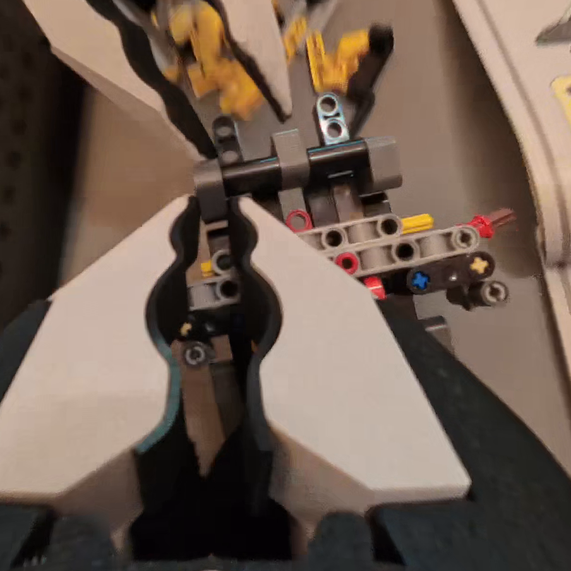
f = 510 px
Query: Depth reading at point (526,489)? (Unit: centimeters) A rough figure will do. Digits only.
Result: 7
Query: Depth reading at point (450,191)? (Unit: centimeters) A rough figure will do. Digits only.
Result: 22
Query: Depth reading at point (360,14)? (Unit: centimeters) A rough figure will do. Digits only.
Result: 25
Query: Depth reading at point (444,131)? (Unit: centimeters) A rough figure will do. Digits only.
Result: 22
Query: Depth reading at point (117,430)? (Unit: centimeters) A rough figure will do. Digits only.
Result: 7
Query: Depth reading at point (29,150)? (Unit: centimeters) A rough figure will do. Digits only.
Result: 27
